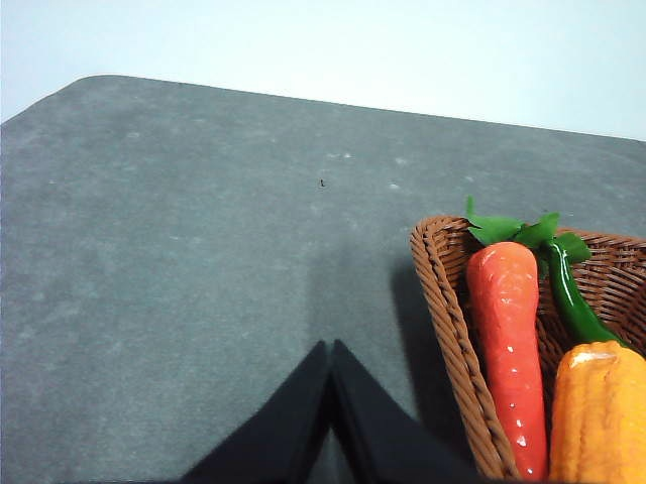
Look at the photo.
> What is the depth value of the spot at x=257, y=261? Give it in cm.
35.7 centimetres.
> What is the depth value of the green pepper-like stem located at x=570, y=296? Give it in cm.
29.2 centimetres.
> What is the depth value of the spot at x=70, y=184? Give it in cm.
41.4 centimetres.
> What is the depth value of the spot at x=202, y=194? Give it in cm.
43.3 centimetres.
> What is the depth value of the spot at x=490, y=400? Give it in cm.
18.7 centimetres.
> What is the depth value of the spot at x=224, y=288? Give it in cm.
32.6 centimetres.
